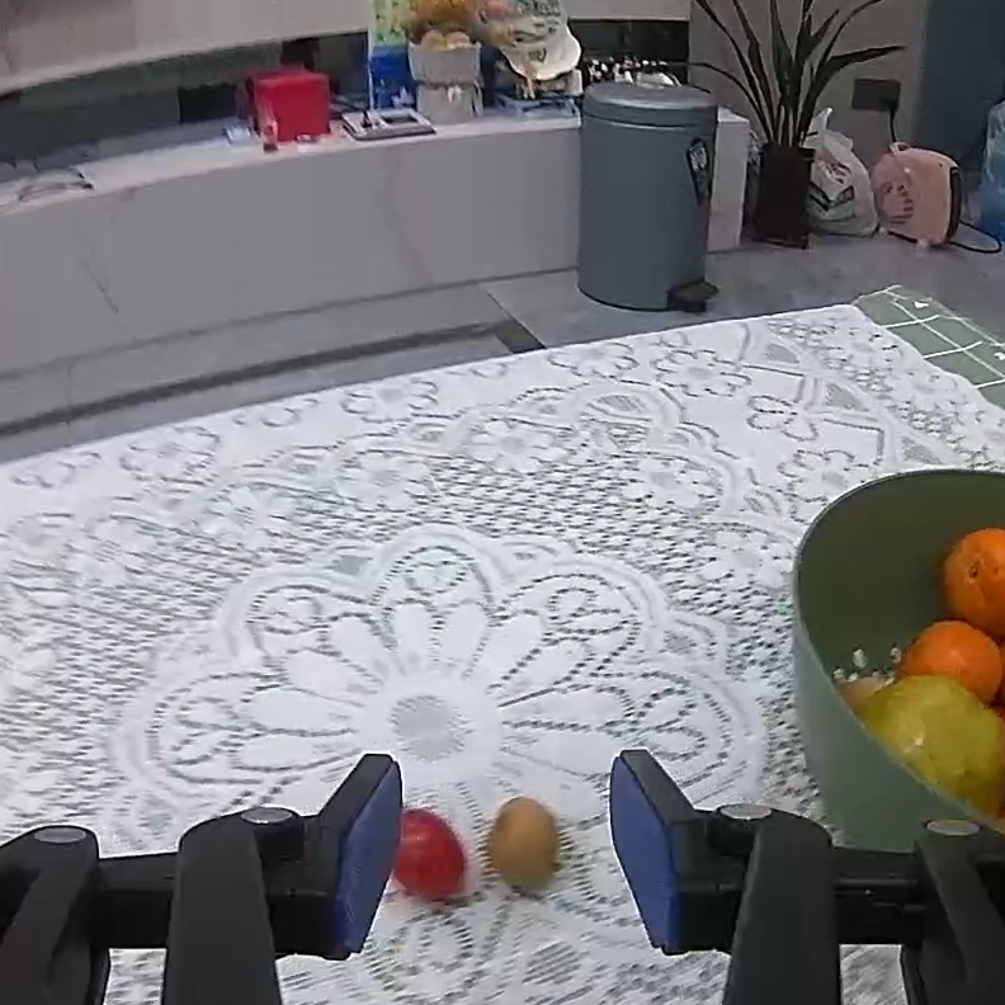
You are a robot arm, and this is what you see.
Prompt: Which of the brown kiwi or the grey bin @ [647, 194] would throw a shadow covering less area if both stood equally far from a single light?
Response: the brown kiwi

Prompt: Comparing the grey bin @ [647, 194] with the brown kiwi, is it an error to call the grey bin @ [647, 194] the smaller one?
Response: yes

